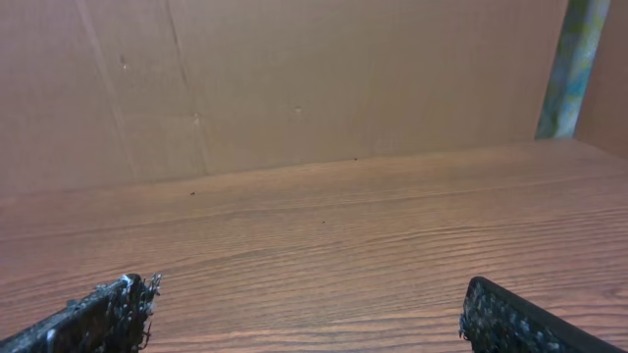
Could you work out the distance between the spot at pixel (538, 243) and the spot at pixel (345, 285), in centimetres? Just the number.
23.2
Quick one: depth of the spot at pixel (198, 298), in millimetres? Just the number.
342
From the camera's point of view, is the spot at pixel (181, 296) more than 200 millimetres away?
Yes
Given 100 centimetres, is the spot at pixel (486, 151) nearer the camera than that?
Yes
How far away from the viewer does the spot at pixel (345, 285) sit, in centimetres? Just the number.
33.9
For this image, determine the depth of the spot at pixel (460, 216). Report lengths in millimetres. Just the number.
430
